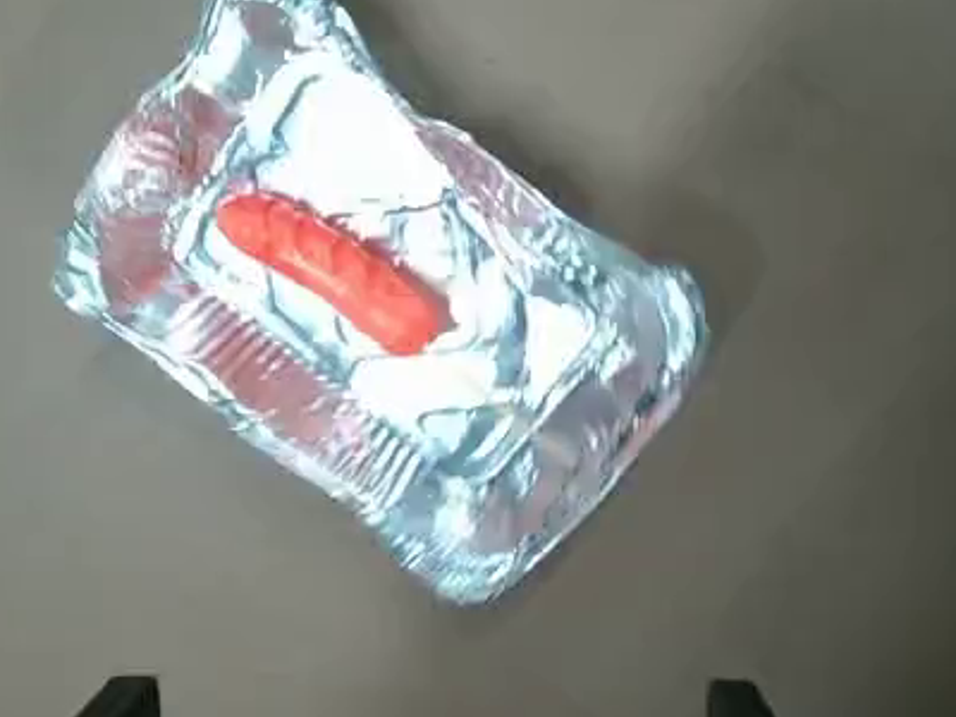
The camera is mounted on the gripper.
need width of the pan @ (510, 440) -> 14.5 centimetres
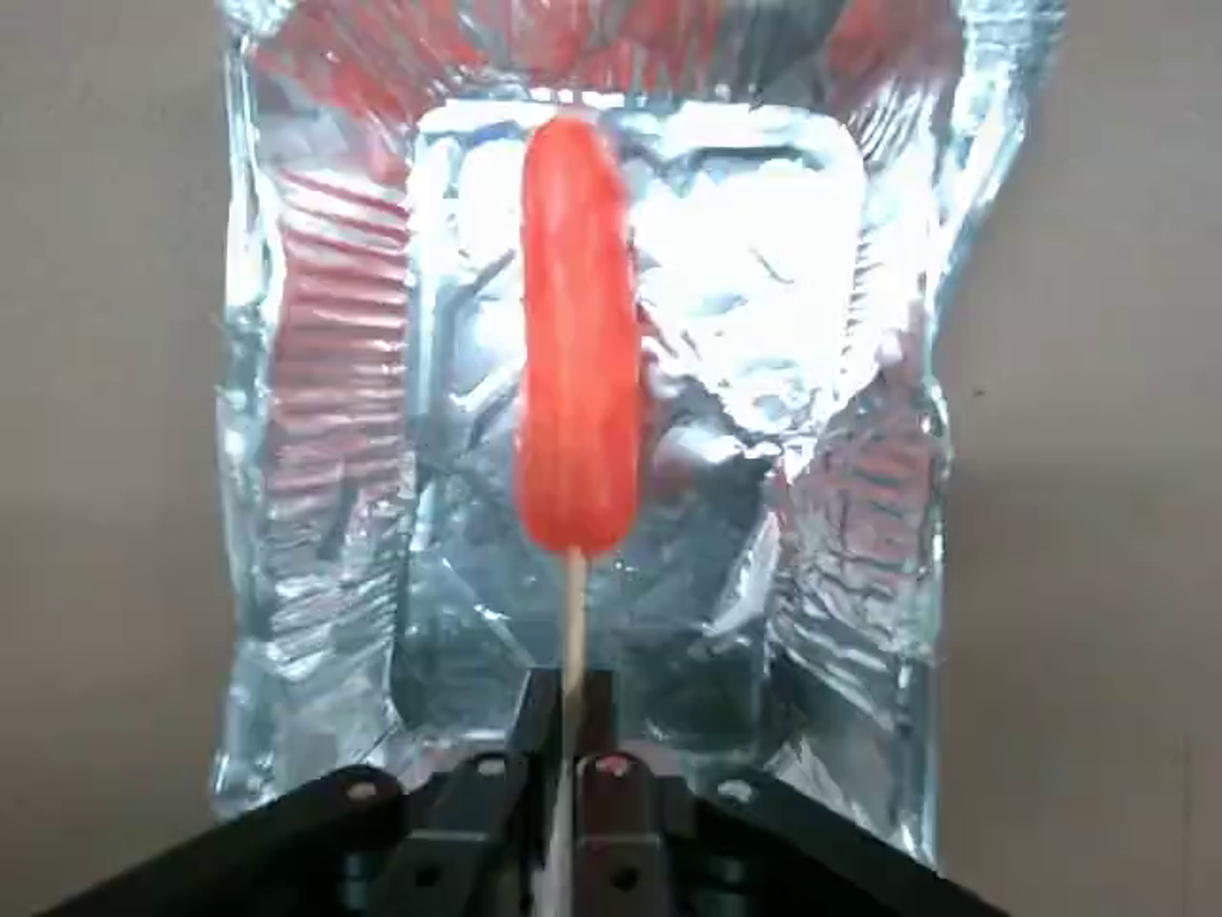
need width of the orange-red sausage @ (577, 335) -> 2.5 centimetres
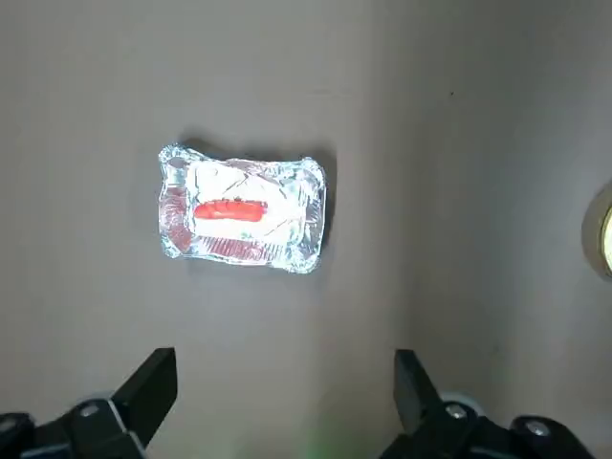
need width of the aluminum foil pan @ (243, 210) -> 14.4 centimetres
